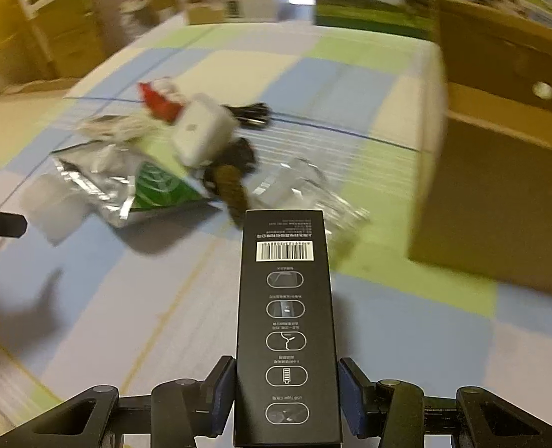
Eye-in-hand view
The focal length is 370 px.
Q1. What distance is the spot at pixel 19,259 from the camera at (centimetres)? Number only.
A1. 30.1

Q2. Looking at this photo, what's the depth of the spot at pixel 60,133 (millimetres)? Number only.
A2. 447

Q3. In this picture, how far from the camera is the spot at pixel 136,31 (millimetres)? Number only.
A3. 1105

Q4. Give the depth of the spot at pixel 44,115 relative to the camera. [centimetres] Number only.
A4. 49.6

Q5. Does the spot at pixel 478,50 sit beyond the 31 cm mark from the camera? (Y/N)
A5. Y.

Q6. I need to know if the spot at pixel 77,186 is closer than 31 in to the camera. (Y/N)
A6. Y.

